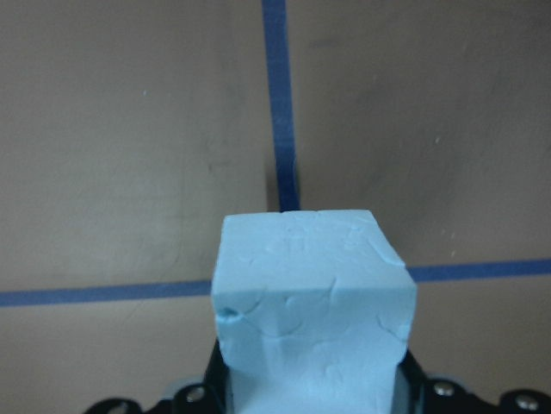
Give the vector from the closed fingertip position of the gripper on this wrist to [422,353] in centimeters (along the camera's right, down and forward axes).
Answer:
(7.3, 2.8, 7.4)

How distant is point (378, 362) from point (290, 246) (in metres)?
0.05

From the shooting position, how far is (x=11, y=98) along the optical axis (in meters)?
0.18

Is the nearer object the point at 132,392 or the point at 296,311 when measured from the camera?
the point at 296,311

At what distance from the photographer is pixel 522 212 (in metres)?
0.20

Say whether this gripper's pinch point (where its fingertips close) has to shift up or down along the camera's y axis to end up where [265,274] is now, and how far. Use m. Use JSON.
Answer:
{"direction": "up", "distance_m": 0.037}

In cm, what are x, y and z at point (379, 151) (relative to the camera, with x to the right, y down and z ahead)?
(4.8, -2.6, 19.0)

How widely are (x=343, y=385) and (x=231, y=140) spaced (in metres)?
0.12

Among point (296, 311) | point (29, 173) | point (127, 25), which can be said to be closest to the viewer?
point (296, 311)

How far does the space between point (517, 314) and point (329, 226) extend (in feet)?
0.48

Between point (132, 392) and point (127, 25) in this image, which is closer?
point (127, 25)

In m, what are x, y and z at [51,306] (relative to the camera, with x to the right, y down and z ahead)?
(-0.128, 0.056, 0.226)

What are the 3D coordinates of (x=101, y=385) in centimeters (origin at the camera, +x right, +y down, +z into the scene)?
(-10.9, 11.0, 24.7)

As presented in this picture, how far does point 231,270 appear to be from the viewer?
0.13 metres

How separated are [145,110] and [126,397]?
17.9 centimetres

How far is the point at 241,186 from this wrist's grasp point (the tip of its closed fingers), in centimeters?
8.3

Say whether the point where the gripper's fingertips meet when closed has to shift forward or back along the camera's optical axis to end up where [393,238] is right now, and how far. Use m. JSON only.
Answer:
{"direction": "forward", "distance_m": 0.047}

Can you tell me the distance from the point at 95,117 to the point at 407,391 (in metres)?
0.17

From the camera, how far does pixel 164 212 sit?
0.666 ft

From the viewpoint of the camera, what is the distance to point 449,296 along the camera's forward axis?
219 millimetres

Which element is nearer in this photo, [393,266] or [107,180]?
[393,266]

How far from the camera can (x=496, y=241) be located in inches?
8.13

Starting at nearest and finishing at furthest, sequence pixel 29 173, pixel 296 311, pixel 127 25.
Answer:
pixel 296 311, pixel 127 25, pixel 29 173

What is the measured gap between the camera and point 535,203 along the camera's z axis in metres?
0.20

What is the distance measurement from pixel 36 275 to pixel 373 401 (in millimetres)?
186

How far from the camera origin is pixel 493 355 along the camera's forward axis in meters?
0.23

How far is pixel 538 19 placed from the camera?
0.17 metres
